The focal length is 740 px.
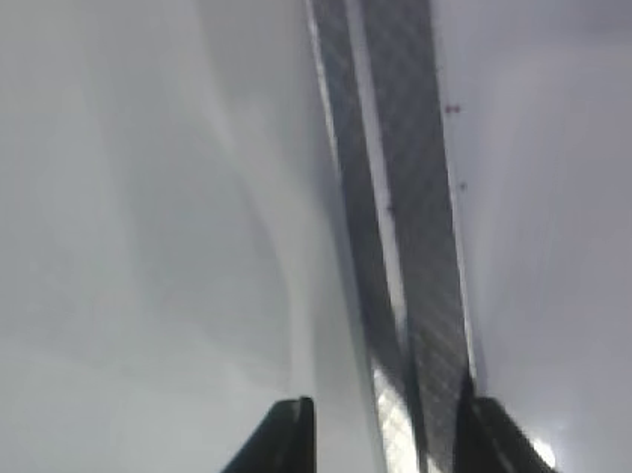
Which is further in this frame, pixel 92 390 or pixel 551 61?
pixel 92 390

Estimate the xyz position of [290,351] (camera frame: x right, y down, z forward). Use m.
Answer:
(-0.005, 0.023, 0.147)

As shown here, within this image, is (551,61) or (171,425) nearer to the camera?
(551,61)

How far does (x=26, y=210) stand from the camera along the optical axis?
0.141 meters

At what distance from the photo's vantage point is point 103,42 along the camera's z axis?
0.130 m

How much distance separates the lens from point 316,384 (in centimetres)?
14.9

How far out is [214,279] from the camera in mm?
144

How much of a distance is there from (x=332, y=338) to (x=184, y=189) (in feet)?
0.131

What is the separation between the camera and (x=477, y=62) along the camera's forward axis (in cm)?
12.3

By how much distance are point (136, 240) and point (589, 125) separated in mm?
84

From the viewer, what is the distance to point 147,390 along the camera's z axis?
153 millimetres

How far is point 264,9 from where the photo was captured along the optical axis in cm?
12.4

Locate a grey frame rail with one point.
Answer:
[394, 222]

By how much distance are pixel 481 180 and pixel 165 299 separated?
2.54 inches

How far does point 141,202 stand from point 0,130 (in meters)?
0.026

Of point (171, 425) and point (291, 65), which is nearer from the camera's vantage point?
point (291, 65)

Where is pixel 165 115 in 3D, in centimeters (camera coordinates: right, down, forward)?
(-2.6, -2.1, 13.3)

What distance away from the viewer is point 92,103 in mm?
134
